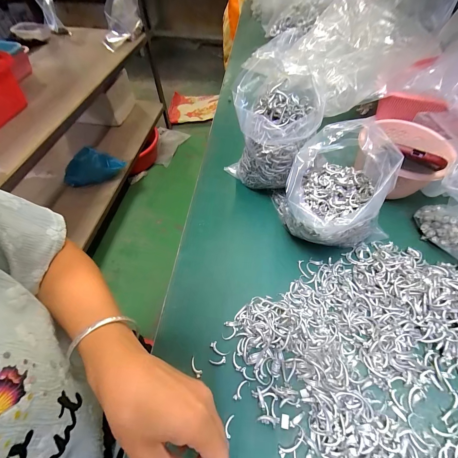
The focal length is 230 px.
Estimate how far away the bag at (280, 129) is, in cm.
37.7
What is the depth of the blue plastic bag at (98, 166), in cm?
106.3
